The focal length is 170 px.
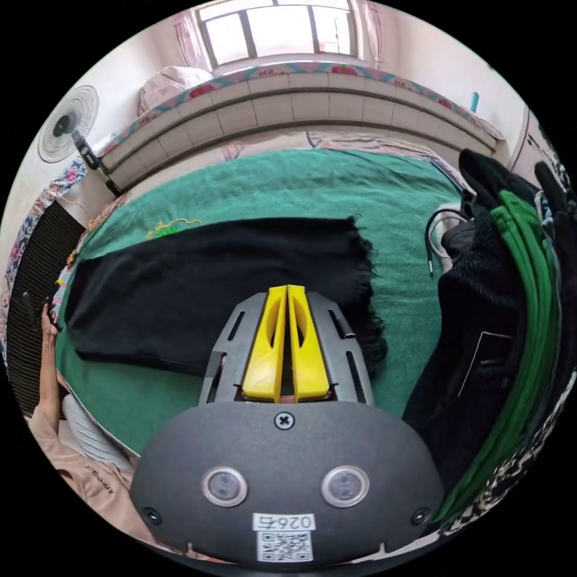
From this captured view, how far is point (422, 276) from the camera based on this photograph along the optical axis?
1.871 feet

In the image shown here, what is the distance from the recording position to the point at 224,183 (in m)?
0.92

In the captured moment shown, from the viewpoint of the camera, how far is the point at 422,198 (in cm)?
70.8

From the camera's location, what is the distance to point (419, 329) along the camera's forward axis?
1.655 ft

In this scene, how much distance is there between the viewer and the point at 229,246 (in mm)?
676

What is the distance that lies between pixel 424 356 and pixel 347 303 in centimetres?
36.8

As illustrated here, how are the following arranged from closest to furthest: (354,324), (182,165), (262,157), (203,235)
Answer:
1. (354,324)
2. (203,235)
3. (262,157)
4. (182,165)

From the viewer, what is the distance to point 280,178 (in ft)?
2.81

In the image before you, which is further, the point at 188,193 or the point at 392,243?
the point at 188,193

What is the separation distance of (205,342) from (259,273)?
32.3 centimetres

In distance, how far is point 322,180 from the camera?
2.693 ft

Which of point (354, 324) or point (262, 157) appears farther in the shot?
point (262, 157)

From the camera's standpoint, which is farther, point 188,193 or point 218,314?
point 188,193

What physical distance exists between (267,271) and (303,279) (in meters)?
0.14

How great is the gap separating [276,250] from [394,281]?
48.1cm

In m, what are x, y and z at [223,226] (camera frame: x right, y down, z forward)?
(-0.289, -0.305, 0.691)

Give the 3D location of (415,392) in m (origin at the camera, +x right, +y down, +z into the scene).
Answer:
(0.432, 0.333, 0.415)

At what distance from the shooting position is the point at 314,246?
62.5 centimetres

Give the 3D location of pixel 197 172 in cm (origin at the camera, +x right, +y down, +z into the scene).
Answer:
(-73.2, -98.8, 104.0)

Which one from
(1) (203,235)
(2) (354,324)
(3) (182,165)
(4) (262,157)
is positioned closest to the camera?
(2) (354,324)

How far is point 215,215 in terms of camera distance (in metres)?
0.83

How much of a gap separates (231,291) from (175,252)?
385mm

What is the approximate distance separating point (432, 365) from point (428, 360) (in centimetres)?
3.7
